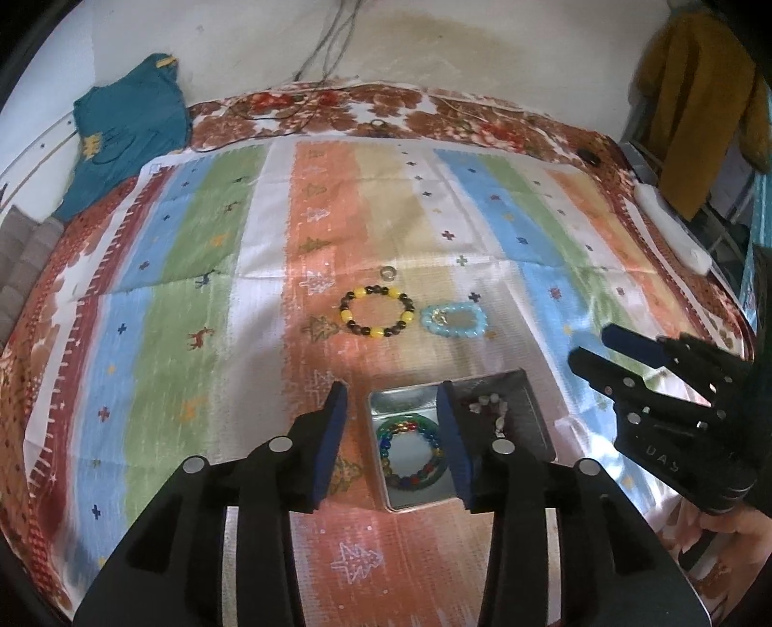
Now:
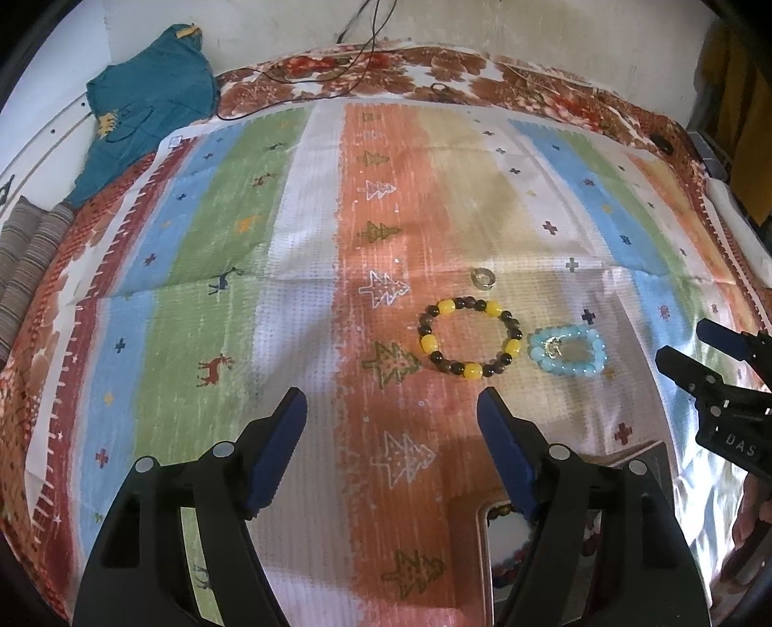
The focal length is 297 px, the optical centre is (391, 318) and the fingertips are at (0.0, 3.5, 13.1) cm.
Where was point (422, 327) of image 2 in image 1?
[342, 306]
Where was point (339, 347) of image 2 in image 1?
[285, 318]
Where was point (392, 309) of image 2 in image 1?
[322, 296]
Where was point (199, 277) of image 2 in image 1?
[186, 277]
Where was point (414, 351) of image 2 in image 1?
[336, 321]
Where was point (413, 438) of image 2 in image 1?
[334, 374]
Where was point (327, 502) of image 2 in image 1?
[275, 416]
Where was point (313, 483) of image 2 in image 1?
[265, 404]
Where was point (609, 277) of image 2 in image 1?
[496, 268]
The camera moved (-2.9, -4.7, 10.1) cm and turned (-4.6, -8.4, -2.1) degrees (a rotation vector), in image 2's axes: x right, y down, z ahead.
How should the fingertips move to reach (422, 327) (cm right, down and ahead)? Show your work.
Same point in image 1: (342, 306)
Lens distortion: small
Without the rotation = (342, 306) rotated by (4.6, 8.4, 2.1) degrees = (387, 281)
Parallax in y = 281 - 327 = -46 px
Pixels from centre = 281 - 318 = -37 px
Depth = (focal length × move down - pixels from centre × move ahead) / parallax = (297 × (-4.7) - (-37) × 10.1) / (-46) = (-1395.9 - (-373.7)) / (-46) = -1022.2 / (-46) = 22.2 cm
Right of the camera = (x - centre x) × depth / focal length = (422 - 391) × 22.2 / 297 = 2.3 cm
Down from the camera = (y - centre y) × depth / focal length = (327 - 318) × 22.2 / 297 = 0.7 cm
Offset = (right, down, depth) - fingertips = (2.3, 0.7, 22.2) - (0.0, 3.5, 13.1) = (2.3, -2.8, 9.1) cm
Would the fingertips close on that exact spot? no
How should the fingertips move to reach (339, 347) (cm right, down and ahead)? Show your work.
Same point in image 1: (285, 318)
Lens distortion: small
Without the rotation = (285, 318) rotated by (4.6, 8.4, 2.1) degrees = (332, 292)
Parallax in y = 292 - 347 = -55 px
Pixels from centre = 292 - 318 = -26 px
Depth = (focal length × move down - pixels from centre × move ahead) / parallax = (297 × (-4.7) - (-26) × 10.1) / (-55) = (-1395.9 - (-262.6)) / (-55) = -1133.3 / (-55) = 20.6 cm
Right of the camera = (x - centre x) × depth / focal length = (339 - 391) × 20.6 / 297 = -3.6 cm
Down from the camera = (y - centre y) × depth / focal length = (347 - 318) × 20.6 / 297 = 2.0 cm
Offset = (right, down, depth) - fingertips = (-3.6, 2.0, 20.6) - (0.0, 3.5, 13.1) = (-3.6, -1.5, 7.5) cm
Would the fingertips close on that exact spot? no
